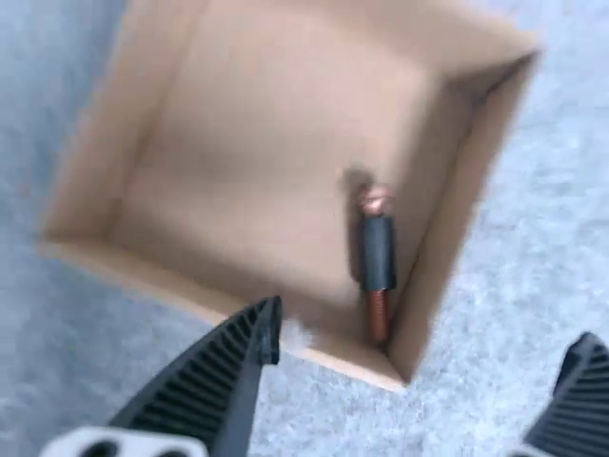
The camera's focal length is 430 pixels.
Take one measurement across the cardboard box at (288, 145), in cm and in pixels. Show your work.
Real size ≈ 15.9 cm
Edge pixels: (106, 76), (470, 215)
Apparent size = √((470 - 106)² + (215 - 76)²) = 390 px
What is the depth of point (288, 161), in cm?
22.3
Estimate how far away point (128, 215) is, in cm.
21.9
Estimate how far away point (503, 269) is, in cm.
22.7
